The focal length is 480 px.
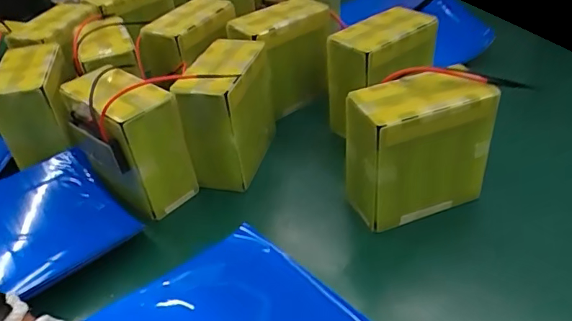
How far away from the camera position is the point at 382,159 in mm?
482

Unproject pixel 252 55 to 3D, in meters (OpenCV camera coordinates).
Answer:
(-0.042, -0.134, 0.608)

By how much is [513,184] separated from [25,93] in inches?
27.16

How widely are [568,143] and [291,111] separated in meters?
0.42

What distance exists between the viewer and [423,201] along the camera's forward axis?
536 mm

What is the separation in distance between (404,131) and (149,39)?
1.330 feet

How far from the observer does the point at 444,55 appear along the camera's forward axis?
714 mm

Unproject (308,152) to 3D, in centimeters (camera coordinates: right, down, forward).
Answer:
(3.2, -1.1, 67.7)

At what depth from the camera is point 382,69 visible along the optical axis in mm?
640

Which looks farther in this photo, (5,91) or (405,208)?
(5,91)

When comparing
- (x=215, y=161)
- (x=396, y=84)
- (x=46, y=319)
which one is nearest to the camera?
(x=46, y=319)

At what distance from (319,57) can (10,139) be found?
17.22 inches

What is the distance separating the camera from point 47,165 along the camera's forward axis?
62.1 cm

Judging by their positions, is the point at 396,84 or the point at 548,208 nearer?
the point at 396,84

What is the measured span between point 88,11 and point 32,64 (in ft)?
0.73

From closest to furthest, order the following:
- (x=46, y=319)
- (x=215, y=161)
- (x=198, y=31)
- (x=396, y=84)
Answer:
(x=46, y=319) → (x=396, y=84) → (x=215, y=161) → (x=198, y=31)

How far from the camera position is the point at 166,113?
525mm

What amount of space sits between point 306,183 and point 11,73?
15.73 inches

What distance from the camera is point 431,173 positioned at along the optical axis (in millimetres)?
513

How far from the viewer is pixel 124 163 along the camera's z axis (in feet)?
1.76

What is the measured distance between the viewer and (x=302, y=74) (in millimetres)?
714

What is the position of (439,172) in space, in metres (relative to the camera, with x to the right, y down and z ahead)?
(0.166, 0.013, 0.518)

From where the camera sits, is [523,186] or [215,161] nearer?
[215,161]
